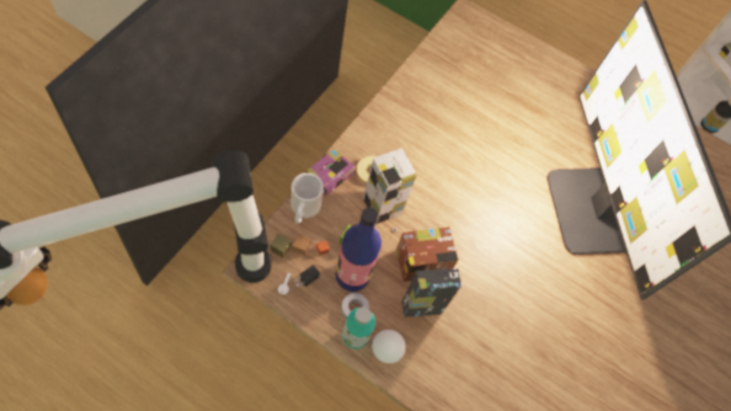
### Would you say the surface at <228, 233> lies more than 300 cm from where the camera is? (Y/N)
N.

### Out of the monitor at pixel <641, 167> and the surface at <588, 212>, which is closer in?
The monitor at pixel <641, 167>.

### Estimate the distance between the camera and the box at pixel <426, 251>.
141 cm.

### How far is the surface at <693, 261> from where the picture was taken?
125 cm.

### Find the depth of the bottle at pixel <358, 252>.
128 cm.

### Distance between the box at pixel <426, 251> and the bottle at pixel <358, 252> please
20 cm.

